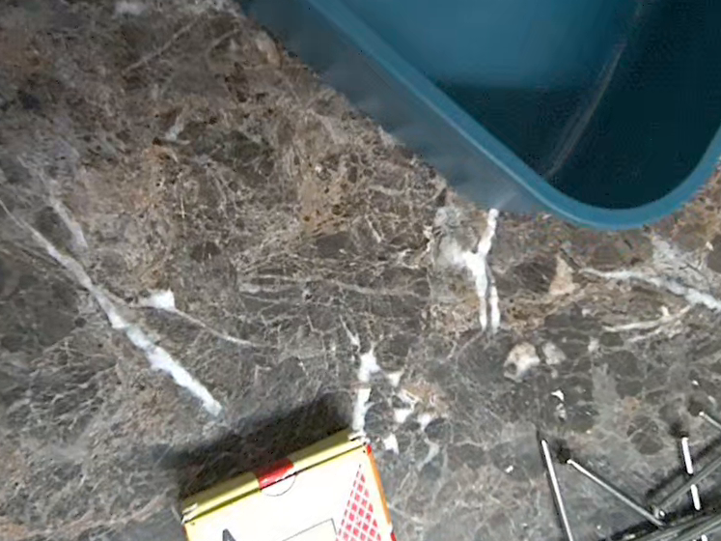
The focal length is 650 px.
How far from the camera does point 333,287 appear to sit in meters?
0.240

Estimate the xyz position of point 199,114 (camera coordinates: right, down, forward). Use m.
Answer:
(-0.057, -0.051, 0.225)

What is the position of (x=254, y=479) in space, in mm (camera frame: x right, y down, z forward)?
(-36, 65, 211)

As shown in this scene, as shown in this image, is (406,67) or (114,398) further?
(114,398)

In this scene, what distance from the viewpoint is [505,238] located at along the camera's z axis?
0.266 metres

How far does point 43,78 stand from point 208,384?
0.109 meters

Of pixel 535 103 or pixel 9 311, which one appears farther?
pixel 535 103

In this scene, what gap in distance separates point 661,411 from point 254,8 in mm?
230

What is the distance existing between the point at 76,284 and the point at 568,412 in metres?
0.198

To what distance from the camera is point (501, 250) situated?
0.266 metres

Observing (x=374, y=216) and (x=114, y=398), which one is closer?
(x=114, y=398)

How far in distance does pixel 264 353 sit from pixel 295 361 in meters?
0.012

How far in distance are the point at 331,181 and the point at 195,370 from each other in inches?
3.18

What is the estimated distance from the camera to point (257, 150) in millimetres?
231

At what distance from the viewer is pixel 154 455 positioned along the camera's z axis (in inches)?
8.52

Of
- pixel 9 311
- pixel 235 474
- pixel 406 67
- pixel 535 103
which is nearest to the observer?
pixel 406 67

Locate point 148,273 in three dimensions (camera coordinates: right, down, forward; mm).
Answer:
(-73, 1, 217)

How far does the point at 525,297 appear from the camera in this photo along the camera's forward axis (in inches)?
10.59

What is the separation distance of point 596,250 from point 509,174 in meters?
0.107

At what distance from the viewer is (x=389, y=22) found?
0.815 ft

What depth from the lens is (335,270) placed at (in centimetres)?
24.1

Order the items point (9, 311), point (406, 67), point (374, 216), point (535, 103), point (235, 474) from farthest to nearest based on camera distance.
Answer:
point (535, 103) > point (374, 216) > point (235, 474) > point (9, 311) > point (406, 67)

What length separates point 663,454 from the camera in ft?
0.957
